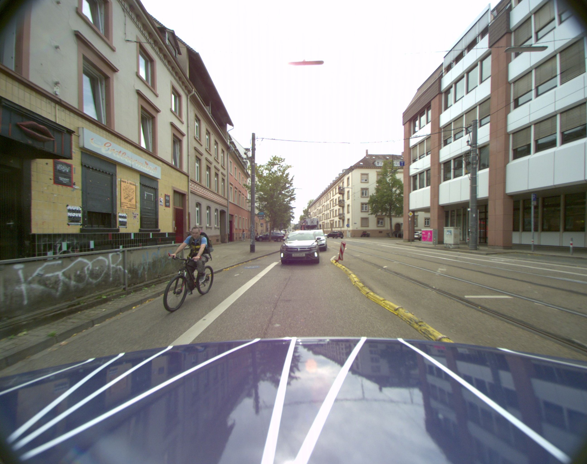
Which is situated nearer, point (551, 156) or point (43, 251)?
point (43, 251)

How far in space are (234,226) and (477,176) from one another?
25121mm

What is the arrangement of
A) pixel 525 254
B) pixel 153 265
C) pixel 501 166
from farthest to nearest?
pixel 501 166 → pixel 525 254 → pixel 153 265

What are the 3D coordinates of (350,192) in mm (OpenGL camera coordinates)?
(12500, 9150, -45751)

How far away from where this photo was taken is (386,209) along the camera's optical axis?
37.4m

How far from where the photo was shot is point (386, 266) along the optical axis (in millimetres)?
9188

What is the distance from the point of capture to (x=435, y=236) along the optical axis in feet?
64.5

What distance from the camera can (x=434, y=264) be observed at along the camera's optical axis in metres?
9.91

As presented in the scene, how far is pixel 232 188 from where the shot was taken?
26.1m

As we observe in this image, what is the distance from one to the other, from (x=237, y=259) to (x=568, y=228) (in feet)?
72.1

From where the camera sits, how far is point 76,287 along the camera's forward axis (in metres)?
3.70

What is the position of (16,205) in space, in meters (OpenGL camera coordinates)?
(-7.06, 0.73, -5.23)

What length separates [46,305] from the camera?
10.7 feet

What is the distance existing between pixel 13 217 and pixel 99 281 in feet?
12.0

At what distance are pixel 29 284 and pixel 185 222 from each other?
11573 millimetres

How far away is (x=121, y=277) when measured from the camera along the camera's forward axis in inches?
181

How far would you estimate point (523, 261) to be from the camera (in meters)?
10.9

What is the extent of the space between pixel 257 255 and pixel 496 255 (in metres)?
15.0

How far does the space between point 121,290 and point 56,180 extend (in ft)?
14.6

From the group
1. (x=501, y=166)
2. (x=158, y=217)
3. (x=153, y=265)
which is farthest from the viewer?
(x=501, y=166)

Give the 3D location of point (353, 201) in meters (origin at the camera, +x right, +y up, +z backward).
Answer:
(12.73, 7.03, -44.27)

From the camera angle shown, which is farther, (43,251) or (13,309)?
(43,251)

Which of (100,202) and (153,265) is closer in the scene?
(153,265)
